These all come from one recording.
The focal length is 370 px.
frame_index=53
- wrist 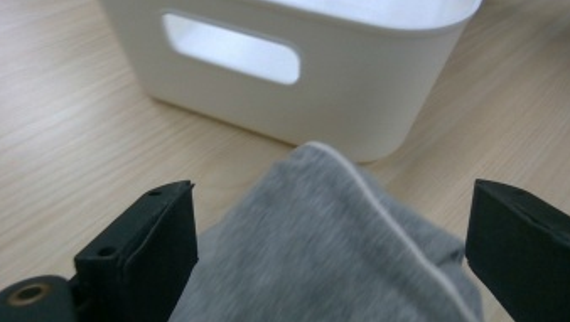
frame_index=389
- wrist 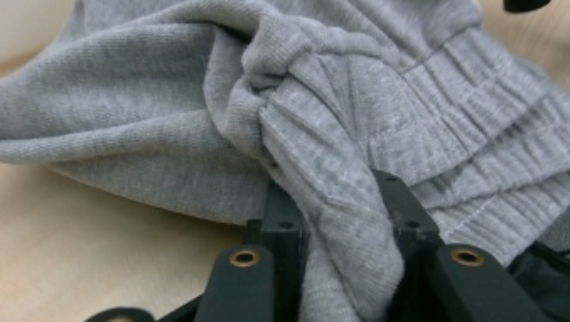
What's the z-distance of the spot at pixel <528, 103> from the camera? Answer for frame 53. ~9.8 inches
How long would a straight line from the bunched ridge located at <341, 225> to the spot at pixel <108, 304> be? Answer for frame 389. ~3.6 inches
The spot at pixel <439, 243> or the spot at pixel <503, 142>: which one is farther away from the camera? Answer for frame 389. the spot at pixel <503, 142>
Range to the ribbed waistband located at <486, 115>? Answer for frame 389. ~5.3 inches
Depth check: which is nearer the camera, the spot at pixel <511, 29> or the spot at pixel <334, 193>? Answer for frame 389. the spot at pixel <334, 193>
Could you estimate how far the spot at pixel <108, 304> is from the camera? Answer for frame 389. ~4.9 inches
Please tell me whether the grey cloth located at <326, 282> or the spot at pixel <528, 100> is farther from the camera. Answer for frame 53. the spot at pixel <528, 100>
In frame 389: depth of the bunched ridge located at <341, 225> ~3.0 inches
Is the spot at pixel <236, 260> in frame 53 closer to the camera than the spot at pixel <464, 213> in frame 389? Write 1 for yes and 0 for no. 0
